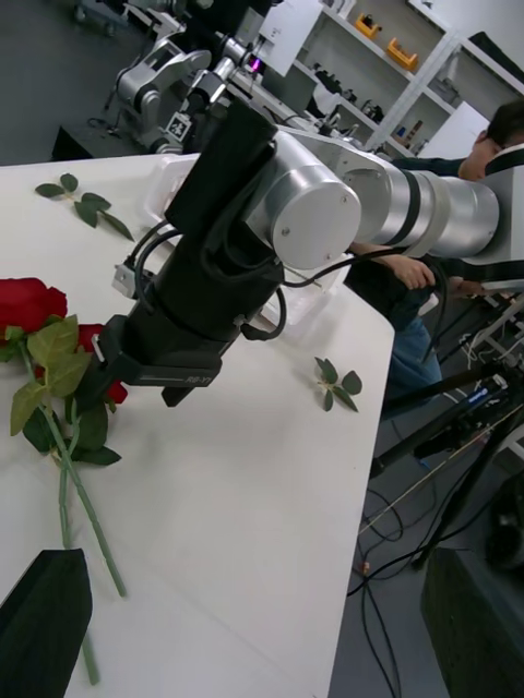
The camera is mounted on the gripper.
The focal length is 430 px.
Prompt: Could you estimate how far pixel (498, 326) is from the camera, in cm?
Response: Around 380.8 cm.

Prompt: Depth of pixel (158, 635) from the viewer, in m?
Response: Around 0.342 m.

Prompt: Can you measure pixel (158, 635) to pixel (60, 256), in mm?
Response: Around 472 mm.

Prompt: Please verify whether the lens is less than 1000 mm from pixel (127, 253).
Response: Yes.

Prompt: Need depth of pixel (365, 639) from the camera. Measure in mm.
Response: Around 1397 mm.

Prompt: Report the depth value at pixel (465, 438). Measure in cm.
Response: Around 121.1 cm.

